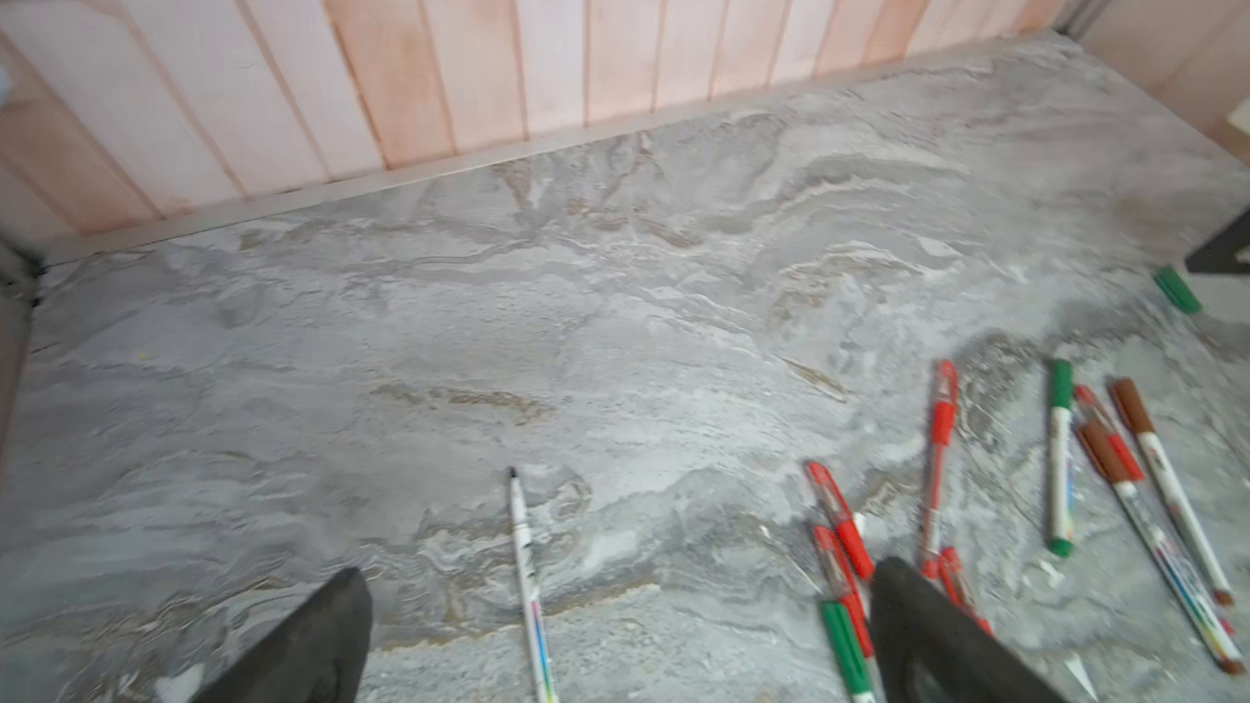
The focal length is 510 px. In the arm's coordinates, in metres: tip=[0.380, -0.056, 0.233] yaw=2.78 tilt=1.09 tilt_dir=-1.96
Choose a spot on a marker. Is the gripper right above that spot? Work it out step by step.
Marker: pixel (533, 607)
Where the gripper would land: (602, 648)
Error right in the image ≈ -0.037 m
Error up in the image ≈ 0.018 m
Image right, in the arm's axes = (cos(yaw), sin(yaw)) = (cos(2.78), sin(2.78)) = (-0.935, 0.354)
Image up, in the arm's axes = (-sin(yaw), cos(yaw)) = (-0.354, -0.935)
Move = error right × image right + error up × image up = -0.037 × (-0.935, 0.354) + 0.018 × (-0.354, -0.935) = (0.028, -0.030) m
New position = tip + move = (0.380, -0.056) + (0.028, -0.030) = (0.408, -0.086) m
Length of the move = √(0.028² + (-0.030)²) = 0.041 m
Lined up (within 0.02 m)? 0.041 ≥ 0.02, so no
